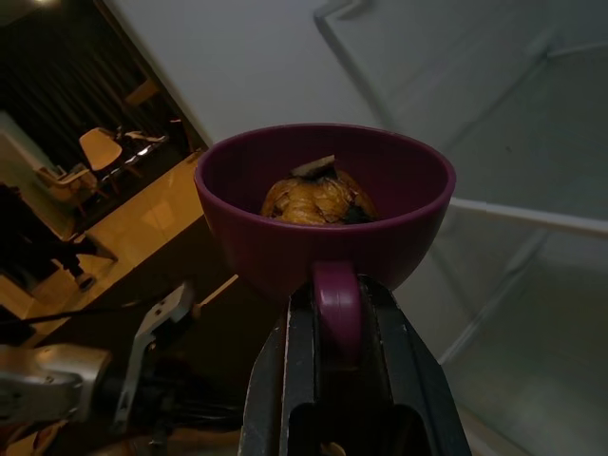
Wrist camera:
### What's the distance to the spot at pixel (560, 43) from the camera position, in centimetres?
46.1 centimetres.

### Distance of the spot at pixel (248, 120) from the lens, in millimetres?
326 millimetres.

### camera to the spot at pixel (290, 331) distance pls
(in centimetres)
7.8 centimetres.

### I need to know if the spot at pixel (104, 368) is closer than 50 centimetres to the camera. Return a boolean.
True

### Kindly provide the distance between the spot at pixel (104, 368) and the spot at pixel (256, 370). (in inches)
11.6 inches.

